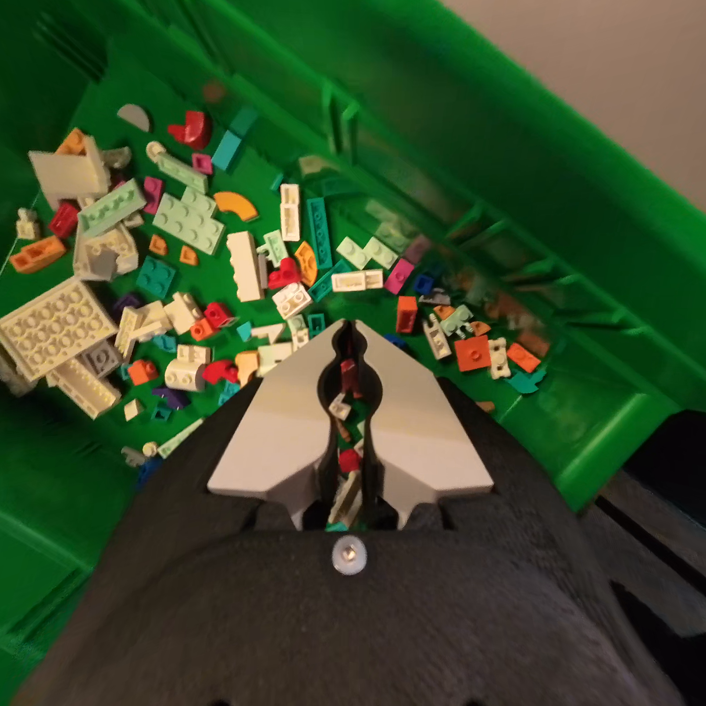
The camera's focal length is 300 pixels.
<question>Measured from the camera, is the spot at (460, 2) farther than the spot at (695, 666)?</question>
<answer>no</answer>
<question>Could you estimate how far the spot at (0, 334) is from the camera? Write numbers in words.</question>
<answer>fourteen centimetres</answer>
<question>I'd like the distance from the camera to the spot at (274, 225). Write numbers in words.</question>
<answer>fifteen centimetres</answer>
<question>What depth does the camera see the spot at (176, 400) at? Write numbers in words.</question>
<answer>fifteen centimetres</answer>
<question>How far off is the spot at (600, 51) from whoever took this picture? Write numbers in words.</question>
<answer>thirteen centimetres</answer>
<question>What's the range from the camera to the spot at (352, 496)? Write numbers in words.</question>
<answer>sixteen centimetres</answer>
